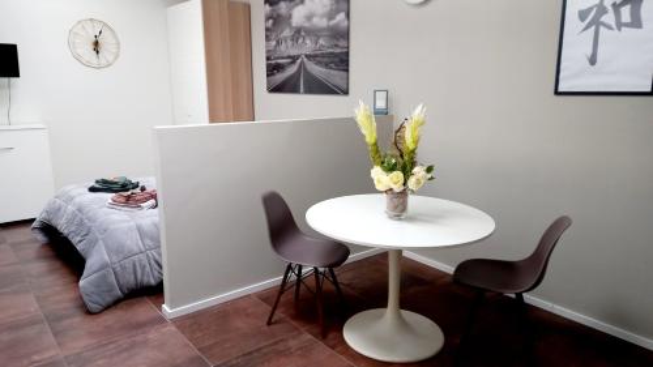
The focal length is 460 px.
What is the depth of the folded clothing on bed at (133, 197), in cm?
338.7
